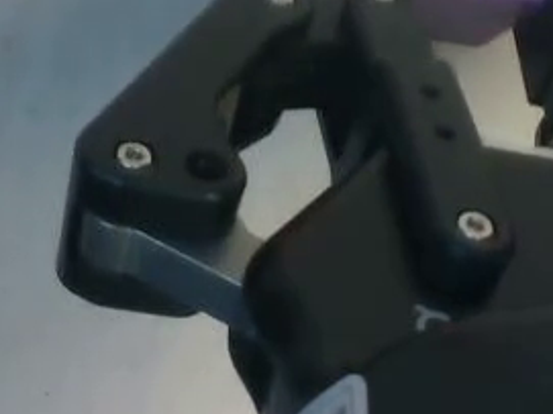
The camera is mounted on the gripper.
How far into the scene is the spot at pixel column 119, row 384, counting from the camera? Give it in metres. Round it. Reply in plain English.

Looking through the camera, the spot at pixel column 119, row 384 is about 0.34 metres away.

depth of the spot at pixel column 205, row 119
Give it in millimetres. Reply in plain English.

From where the picture was taken, the spot at pixel column 205, row 119 is about 163 millimetres away.

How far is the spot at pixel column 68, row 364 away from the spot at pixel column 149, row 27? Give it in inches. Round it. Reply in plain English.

The direct distance between the spot at pixel column 68, row 364 and the spot at pixel column 149, row 27 works out to 4 inches.

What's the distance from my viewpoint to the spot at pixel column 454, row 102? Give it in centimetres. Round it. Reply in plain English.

The distance from the camera to the spot at pixel column 454, row 102 is 16 centimetres.

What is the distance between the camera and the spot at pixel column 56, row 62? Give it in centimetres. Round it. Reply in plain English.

In this image, the depth of the spot at pixel column 56, row 62 is roughly 27 centimetres.

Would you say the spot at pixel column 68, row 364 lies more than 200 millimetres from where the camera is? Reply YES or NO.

YES

